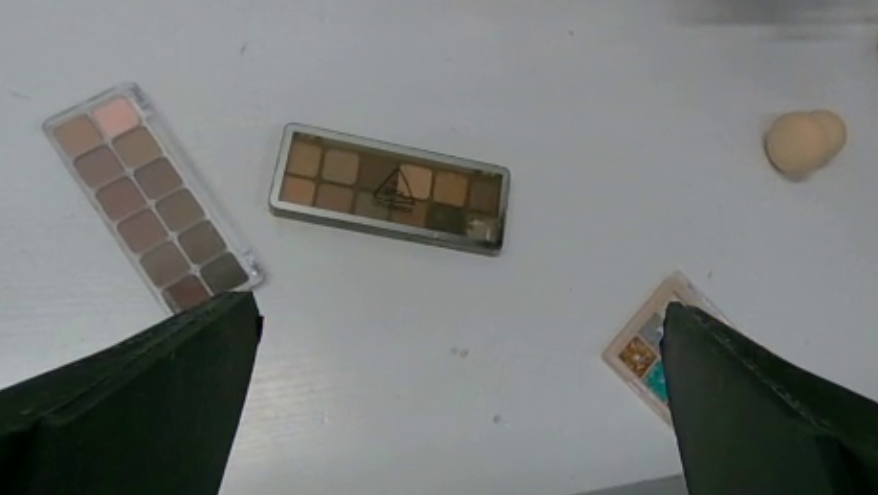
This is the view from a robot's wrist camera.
Would a leftward swipe starting at the square multicolour palette located at (631, 353), as seen by the camera, head toward the pink-brown eyeshadow palette located at (112, 139)?
yes
If someone at the camera is told to take the leftmost of the two, which do they pick, the pink-brown eyeshadow palette located at (112, 139) or the square multicolour palette located at (631, 353)?
the pink-brown eyeshadow palette
If objects were handed over in order from the top of the image to the bottom, which of the pink-brown eyeshadow palette located at (112, 139) or the square multicolour palette located at (631, 353) would be handed over first?
the pink-brown eyeshadow palette
